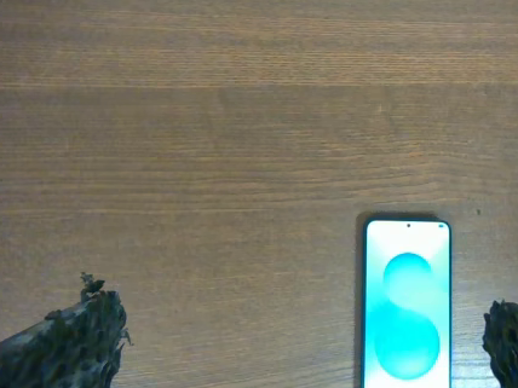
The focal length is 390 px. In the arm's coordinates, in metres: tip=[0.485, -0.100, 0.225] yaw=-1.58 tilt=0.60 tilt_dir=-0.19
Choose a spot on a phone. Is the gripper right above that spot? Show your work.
Phone: pixel (407, 243)
Going straight down, the gripper lands at: (276, 260)
Error right in the image ≈ 0.110 m
Error up in the image ≈ 0.015 m
Image right, in the arm's axes = (cos(yaw), sin(yaw)) = (cos(-1.58), sin(-1.58)) = (-0.009, -1.000)
Image up, in the arm's axes = (-sin(yaw), cos(yaw)) = (1.000, -0.009)
Move = error right × image right + error up × image up = 0.110 × (-0.009, -1.000) + 0.015 × (1.000, -0.009) = (0.014, -0.110) m
Target = tip + move = (0.485, -0.100) + (0.014, -0.110) = (0.499, -0.210) m
Distance to move = √(0.014² + (-0.110)²) = 0.111 m
Lined up (within 0.02 m)? 0.111 ≥ 0.02, so no
